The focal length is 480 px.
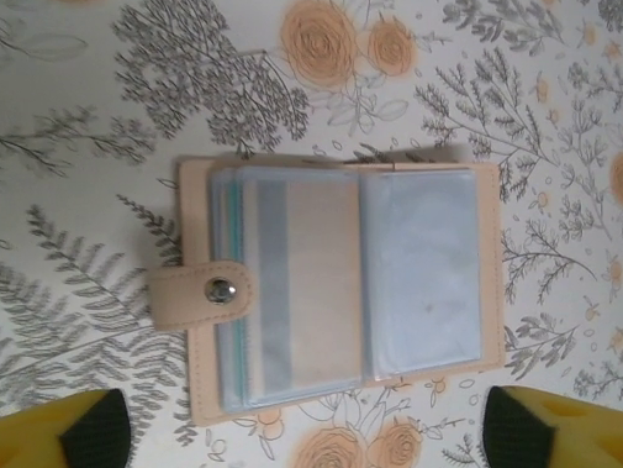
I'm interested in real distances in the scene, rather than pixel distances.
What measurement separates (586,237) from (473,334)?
0.141m

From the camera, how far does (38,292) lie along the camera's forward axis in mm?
160

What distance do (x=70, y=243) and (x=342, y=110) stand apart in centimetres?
13.0

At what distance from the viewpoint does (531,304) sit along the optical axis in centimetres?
29.3

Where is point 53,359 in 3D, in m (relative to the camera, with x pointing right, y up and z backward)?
(-0.089, -0.044, -0.162)

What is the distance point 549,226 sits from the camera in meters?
0.303

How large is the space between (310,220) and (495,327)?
0.116 meters

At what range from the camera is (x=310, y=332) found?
0.202 metres

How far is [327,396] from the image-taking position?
8.65 inches

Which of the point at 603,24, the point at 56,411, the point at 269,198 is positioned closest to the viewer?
the point at 56,411

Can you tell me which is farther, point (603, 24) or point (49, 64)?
point (603, 24)

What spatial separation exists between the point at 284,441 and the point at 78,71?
6.66 inches

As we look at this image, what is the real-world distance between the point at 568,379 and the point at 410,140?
7.60 inches

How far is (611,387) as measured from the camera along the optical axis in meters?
0.336

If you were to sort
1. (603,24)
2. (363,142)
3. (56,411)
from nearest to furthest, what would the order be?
(56,411), (363,142), (603,24)

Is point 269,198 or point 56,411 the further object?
point 269,198

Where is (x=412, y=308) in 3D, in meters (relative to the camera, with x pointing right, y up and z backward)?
(0.049, -0.036, -0.233)

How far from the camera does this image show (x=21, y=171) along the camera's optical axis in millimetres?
158

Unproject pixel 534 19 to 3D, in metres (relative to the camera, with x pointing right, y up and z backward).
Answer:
(0.138, 0.133, -0.299)

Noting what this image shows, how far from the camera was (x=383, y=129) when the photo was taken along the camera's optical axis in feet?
0.778

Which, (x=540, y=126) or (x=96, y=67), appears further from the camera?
(x=540, y=126)

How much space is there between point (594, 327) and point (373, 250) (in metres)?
0.200

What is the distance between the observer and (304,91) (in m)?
0.215
